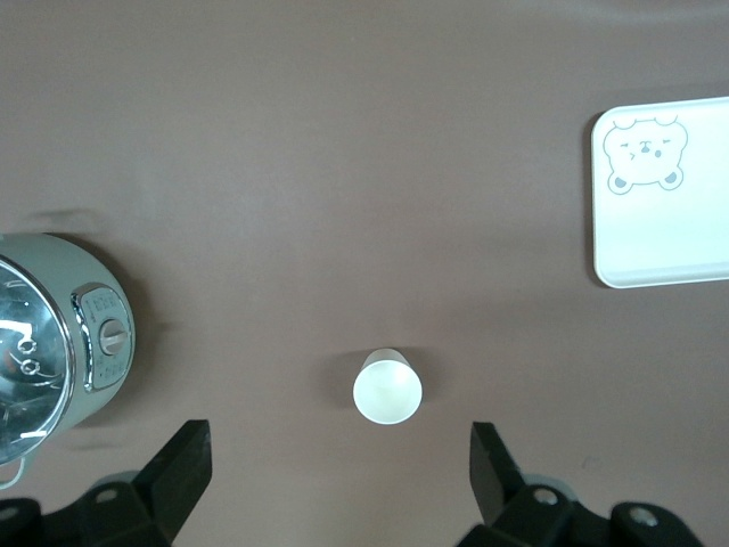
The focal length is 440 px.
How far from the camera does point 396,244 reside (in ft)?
1.848

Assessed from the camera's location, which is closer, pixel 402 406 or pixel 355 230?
pixel 402 406

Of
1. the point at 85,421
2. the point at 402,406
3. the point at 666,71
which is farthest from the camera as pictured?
the point at 85,421

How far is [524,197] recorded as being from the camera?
55.2cm

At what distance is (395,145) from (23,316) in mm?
479

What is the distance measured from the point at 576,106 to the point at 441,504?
0.551m

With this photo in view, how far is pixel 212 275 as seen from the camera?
572 mm

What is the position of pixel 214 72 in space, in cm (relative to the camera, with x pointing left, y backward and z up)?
(18.8, -53.8, 25.3)

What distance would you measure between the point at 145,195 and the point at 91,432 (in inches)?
13.25

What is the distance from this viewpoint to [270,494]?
2.010 ft

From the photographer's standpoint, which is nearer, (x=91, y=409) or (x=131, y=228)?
(x=91, y=409)

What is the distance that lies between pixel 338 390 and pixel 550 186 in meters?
0.378

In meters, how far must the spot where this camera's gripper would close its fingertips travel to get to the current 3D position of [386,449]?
0.470

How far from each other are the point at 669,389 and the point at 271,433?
0.537 meters

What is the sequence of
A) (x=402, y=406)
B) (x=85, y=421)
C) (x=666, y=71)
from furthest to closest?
1. (x=85, y=421)
2. (x=666, y=71)
3. (x=402, y=406)

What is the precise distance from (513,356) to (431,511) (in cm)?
24.7

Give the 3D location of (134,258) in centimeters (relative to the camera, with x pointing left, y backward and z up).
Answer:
(30.3, -57.1, 2.7)

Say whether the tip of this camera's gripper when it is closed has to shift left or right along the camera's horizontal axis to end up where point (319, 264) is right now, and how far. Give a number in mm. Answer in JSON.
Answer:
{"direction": "left", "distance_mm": 52}

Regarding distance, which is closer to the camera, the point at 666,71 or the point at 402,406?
the point at 402,406

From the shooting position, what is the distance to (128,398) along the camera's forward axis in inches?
23.53

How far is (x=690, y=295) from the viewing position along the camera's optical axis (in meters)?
0.565

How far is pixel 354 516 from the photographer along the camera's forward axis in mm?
615

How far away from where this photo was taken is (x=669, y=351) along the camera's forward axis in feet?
1.890

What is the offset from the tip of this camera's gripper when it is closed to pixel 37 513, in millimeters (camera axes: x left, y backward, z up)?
(66, 64, 8)

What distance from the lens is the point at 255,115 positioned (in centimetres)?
54.4

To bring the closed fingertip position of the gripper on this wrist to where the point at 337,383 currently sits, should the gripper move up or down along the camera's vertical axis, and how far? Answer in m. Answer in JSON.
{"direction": "down", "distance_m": 0.078}

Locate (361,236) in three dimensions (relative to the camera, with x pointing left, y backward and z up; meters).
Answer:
(0.008, -0.563, 0.053)
